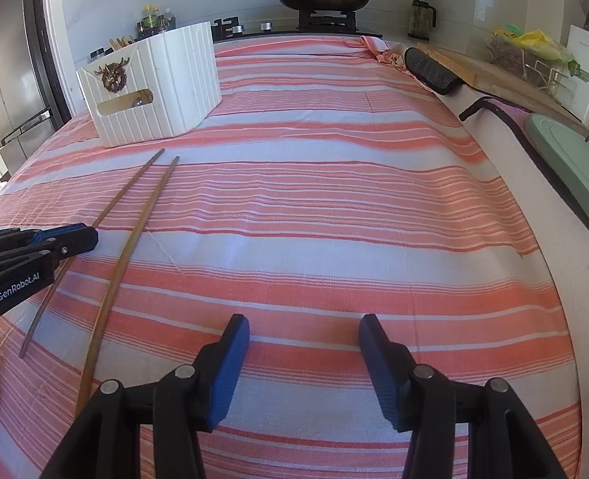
Q1. At what distance from the camera does the surface at (287, 227) appear?
A1. 16.2 centimetres

Q2. How far back from the lens is the surface at (163, 224)?
A2. 17.2 centimetres

Q3. How far does the surface at (240, 187) lie from the point of view of this shot?
A3. 19.3 centimetres

Q4. Work out how far the surface at (285, 374) is from the camera's viewpoint.
A4. 10.5 centimetres

Q5. How far is the surface at (240, 187) from the surface at (178, 48)?
A5. 17.7 centimetres

